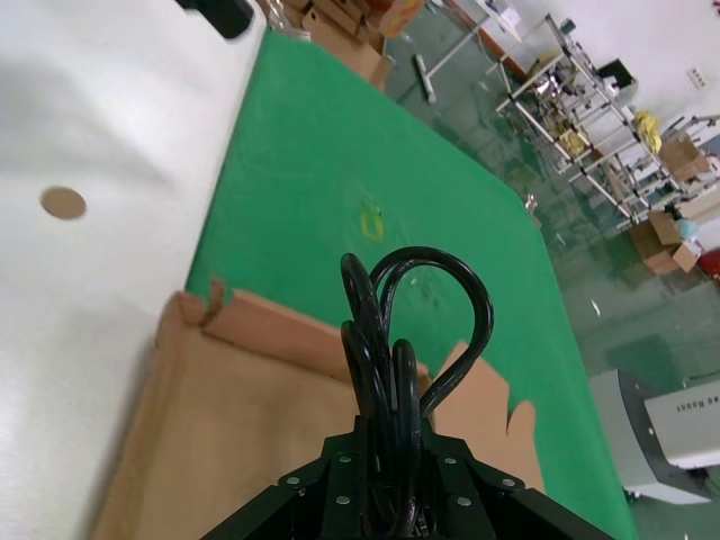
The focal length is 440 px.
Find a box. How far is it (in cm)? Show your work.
Position in the image: (664, 252)
Opposite edges: (645, 222), (677, 268)
Apparent size = sqrt((677 - 645)^2 + (268 - 222)^2) = 56 px
Actual size: about 60.8 cm
Distance from the camera = focal length * actual size / apparent size = 440 * 60.8 / 56 = 477.7 cm
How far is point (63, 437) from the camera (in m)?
0.235
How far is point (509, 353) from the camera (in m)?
0.559
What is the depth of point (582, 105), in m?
4.402
